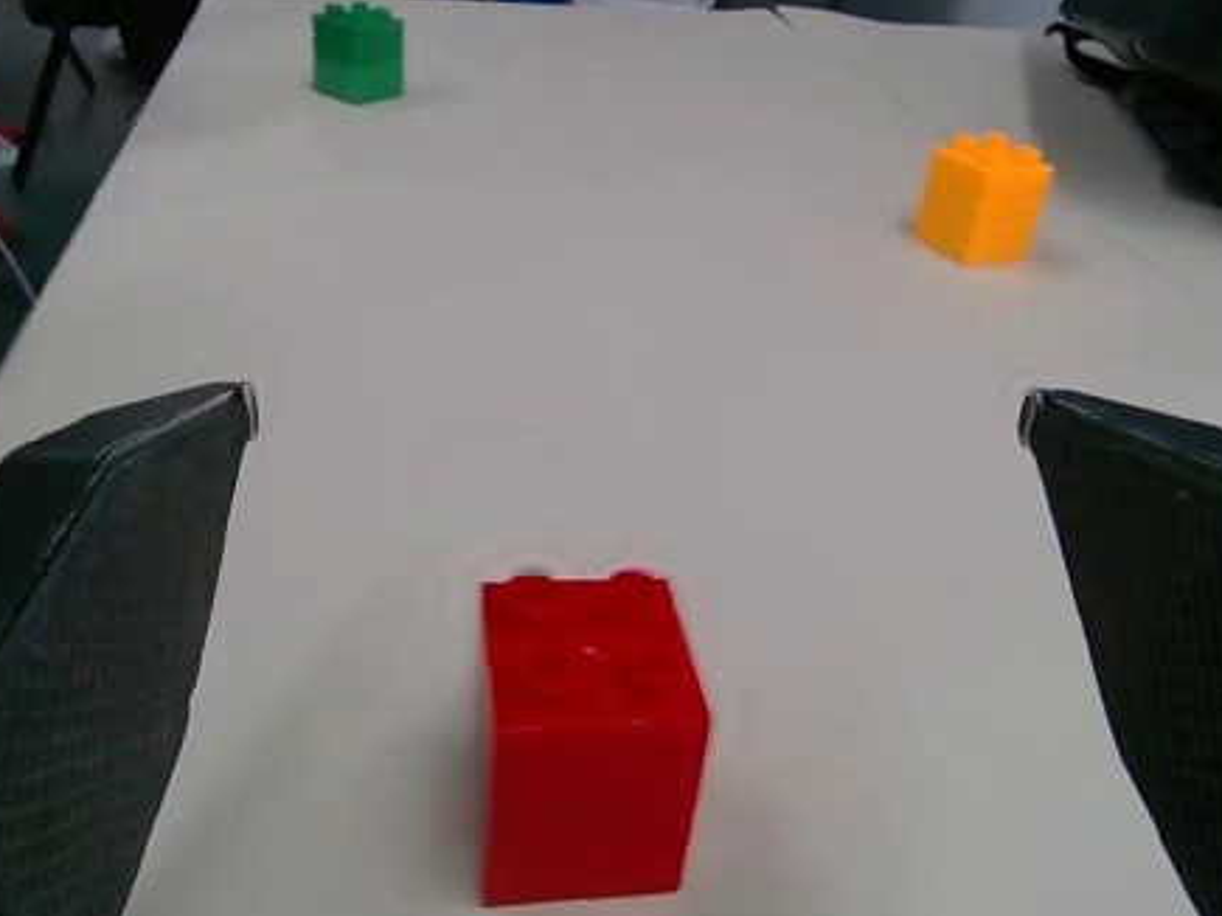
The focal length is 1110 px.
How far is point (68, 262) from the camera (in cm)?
34.9
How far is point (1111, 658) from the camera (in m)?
0.087
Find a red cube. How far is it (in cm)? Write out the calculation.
Location: (594, 734)
Edge pixels: (595, 577), (595, 897)
Size in the image = 897 - 577 = 320 px
True size ≈ 4.9 cm
Distance from the camera = focal length * true size / size in the image = 1110 * 4.9 / 320 = 17.0 cm
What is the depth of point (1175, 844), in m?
0.078
